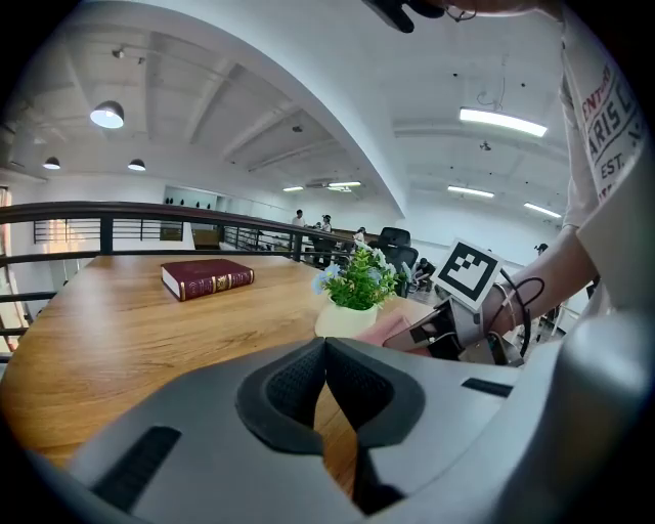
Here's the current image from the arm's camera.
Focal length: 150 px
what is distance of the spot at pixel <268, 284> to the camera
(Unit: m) roughly 0.481 metres
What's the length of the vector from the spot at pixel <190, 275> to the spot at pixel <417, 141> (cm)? roughly 402.0 centimetres
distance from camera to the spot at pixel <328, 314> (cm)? roughly 25.3 centimetres
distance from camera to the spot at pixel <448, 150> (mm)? roughly 2328 millimetres
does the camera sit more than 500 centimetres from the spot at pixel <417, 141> no
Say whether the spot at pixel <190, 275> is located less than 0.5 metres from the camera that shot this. yes
